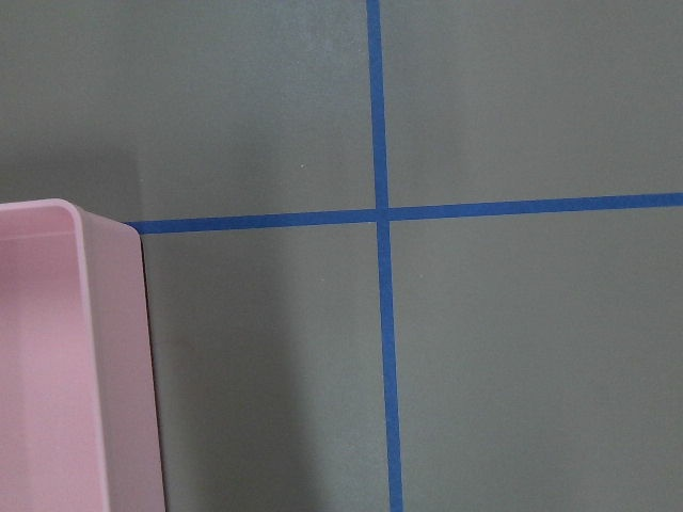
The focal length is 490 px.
(1) Is the surface at x=63, y=42 more distant from the camera than 96 centimetres?
Solution: No.
(2) Distance from the surface at x=441, y=419 to the surface at x=45, y=496?
Solution: 31.6 centimetres.
(3) depth of the surface at x=45, y=496
Solution: 38.5 centimetres.
(4) camera to the surface at x=445, y=427 distance pls
Solution: 38.5 centimetres.
(5) What depth would a depth sensor at the camera report for the surface at x=441, y=419?
Solution: 38.5 centimetres.
(6) How far into the scene is the surface at x=435, y=168, counting from the camera?
Solution: 38.2 centimetres.
(7) distance from camera to the surface at x=525, y=482?
Solution: 38.5 centimetres.
